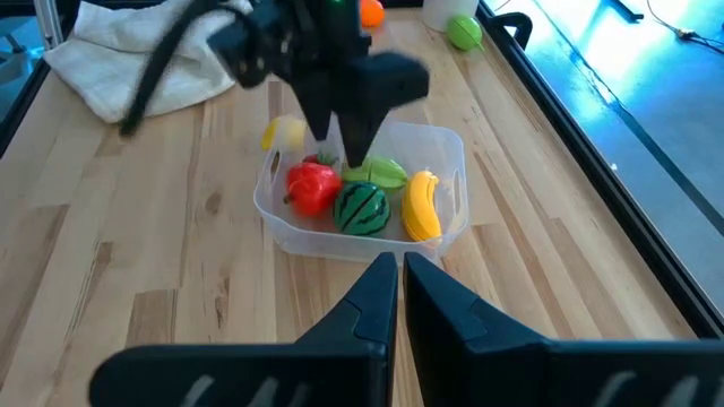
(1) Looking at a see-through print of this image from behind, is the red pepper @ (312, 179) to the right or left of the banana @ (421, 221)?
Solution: Right
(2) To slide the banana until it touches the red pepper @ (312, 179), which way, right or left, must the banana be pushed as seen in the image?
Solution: Left
